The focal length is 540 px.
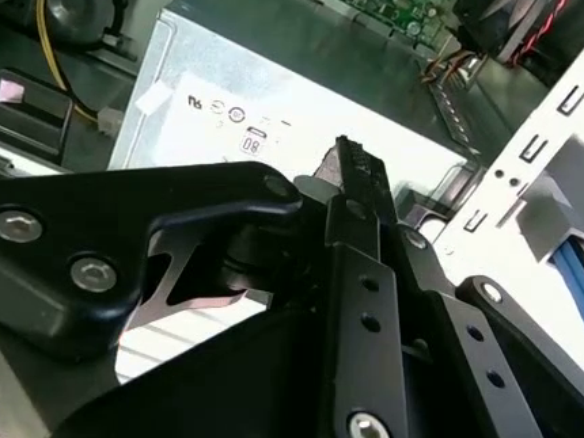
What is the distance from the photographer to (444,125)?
0.239 meters

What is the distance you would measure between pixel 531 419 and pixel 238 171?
7.3cm

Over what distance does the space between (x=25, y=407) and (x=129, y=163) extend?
0.561 ft

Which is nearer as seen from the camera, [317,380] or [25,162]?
[317,380]

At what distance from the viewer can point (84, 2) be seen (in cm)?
33.9

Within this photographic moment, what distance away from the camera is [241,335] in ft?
0.274

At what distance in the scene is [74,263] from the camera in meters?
0.077

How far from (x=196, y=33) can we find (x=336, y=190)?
0.318 ft

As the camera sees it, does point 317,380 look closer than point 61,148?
Yes

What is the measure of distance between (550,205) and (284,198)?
33.6 centimetres

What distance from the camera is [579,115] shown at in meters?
0.189

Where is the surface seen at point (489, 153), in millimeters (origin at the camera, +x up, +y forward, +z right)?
(28, 230, 86)

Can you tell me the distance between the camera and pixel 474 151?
0.749 feet

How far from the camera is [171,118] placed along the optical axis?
0.714 feet

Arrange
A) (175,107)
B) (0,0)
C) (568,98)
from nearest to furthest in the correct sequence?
(568,98) → (175,107) → (0,0)

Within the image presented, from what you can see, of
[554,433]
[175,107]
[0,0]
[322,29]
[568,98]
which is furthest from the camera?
[0,0]

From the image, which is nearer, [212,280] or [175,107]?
[212,280]

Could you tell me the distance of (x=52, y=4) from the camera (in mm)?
339

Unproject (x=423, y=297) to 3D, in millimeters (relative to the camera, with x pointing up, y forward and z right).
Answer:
(-15, 105, 26)

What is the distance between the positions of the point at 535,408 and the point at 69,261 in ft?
0.284

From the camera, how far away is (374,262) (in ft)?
0.339

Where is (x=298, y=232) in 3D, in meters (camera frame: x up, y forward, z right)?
(-0.003, 0.117, 0.001)

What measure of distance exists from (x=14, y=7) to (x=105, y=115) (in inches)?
4.18
